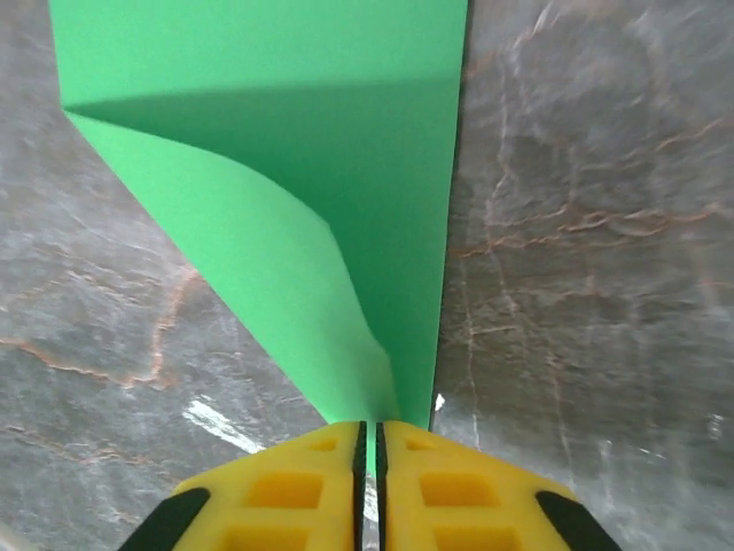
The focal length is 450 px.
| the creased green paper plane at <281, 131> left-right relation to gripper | left |
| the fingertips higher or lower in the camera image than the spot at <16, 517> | higher |
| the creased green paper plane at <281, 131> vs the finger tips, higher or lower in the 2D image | higher |
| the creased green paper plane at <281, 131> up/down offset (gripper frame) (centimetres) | 5.6 up |
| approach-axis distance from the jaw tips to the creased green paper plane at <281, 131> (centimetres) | 3.9 |
